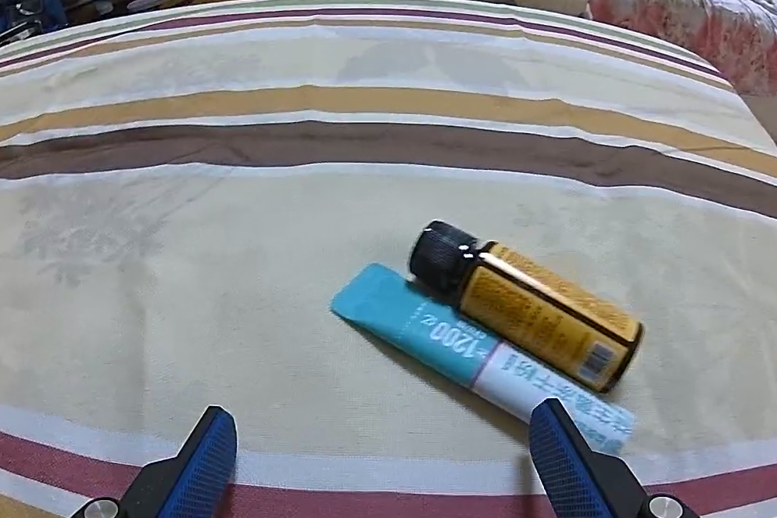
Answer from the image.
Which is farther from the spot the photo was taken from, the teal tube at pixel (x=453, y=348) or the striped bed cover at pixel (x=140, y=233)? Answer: striped bed cover
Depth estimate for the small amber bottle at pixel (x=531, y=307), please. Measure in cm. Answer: 12.8
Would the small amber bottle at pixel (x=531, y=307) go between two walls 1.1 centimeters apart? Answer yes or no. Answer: No
